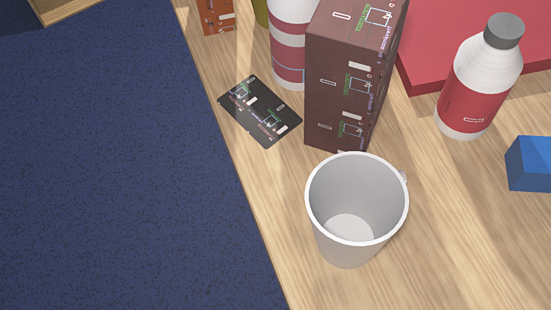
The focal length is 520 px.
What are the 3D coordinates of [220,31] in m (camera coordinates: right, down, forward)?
(-0.066, -0.148, 0.624)

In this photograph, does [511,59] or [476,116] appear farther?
[476,116]

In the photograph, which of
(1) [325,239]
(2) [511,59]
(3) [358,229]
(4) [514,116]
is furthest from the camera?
(4) [514,116]

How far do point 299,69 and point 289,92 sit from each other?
1.55 inches

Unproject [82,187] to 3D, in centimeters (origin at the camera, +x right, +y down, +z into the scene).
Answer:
(-49.4, 8.4, 134.3)

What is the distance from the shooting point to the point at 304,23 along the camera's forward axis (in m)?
0.49

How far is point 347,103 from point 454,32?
0.764 ft

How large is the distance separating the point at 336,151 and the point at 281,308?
73.0cm

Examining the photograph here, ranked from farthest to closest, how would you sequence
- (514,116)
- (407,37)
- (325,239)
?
(407,37) → (514,116) → (325,239)

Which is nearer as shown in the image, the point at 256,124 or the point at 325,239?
the point at 325,239

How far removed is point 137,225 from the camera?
128.7 cm

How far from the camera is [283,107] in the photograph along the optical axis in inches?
22.52

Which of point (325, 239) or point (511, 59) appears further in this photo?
point (511, 59)

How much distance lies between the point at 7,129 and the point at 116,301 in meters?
0.60

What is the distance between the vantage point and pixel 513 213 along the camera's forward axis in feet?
1.65

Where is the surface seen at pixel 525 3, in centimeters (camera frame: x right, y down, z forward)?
(29.9, -18.1, 62.7)

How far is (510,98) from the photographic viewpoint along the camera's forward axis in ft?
1.86

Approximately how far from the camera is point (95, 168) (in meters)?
1.37

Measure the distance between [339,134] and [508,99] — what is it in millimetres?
203

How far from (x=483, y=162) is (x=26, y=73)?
1395 millimetres

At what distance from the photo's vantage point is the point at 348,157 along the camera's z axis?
0.43 meters

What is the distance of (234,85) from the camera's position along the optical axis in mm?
590

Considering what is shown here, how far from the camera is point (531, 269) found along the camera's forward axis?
1.561 ft
